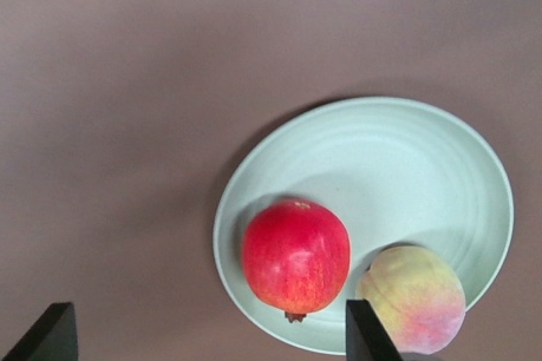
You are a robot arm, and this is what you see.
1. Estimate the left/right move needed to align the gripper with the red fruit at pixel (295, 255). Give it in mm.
Right 47 millimetres.
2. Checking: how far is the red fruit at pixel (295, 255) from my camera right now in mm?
Around 290 millimetres.
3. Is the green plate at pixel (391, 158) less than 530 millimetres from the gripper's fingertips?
Yes.
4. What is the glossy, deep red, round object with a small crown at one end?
It appears to be a pomegranate.
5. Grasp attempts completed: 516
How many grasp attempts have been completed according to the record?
According to the record, 516 grasp attempts have been completed.
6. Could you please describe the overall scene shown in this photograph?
The photograph shows a pale green round plate on a plain brownish surface, with a red pomegranate and a yellow and pink peach-like fruit towards its lower side. Two dark gripper fingers extend into view from the bottom edge of the image.
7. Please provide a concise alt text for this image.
Two pieces of fruit and a pale green plate rest on a plain brownish surface, with dark gripper fingers visible at the lower edge.
